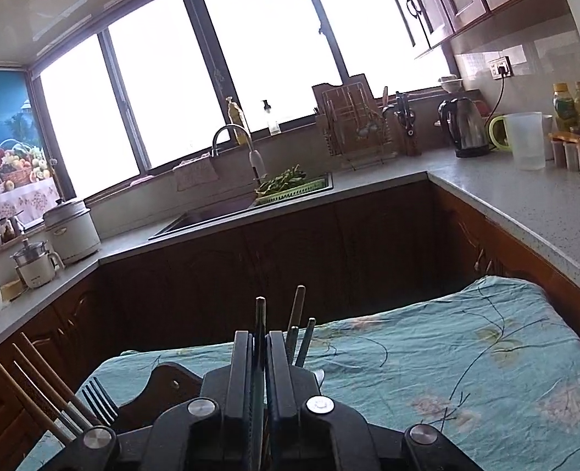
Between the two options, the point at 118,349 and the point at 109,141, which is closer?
the point at 118,349

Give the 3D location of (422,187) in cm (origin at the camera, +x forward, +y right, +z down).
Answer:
(113.3, 47.1, -17.2)

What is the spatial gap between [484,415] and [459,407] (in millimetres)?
31

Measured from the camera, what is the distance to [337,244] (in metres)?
1.238

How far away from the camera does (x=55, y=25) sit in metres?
1.491

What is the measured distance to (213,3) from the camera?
164.0 cm

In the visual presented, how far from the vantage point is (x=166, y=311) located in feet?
4.625

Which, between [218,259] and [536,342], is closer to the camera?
[536,342]

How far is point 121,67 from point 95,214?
0.996 m

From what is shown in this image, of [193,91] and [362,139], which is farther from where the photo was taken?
[193,91]

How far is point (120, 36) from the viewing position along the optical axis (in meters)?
1.730

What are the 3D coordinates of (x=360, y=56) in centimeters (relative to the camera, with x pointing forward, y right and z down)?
(169.0, 41.8, -100.7)

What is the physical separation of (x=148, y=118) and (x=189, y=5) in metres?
0.775

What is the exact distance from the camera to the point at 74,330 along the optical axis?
112.6 cm

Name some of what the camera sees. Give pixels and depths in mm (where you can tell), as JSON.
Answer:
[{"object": "thin dark stick", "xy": [258, 315]}, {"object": "blue flowered cloth", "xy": [494, 397], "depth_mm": 283}, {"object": "fork", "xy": [98, 403]}]

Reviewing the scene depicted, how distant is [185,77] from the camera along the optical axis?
1807 millimetres

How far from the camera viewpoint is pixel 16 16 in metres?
1.126

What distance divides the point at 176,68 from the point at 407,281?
1728 millimetres
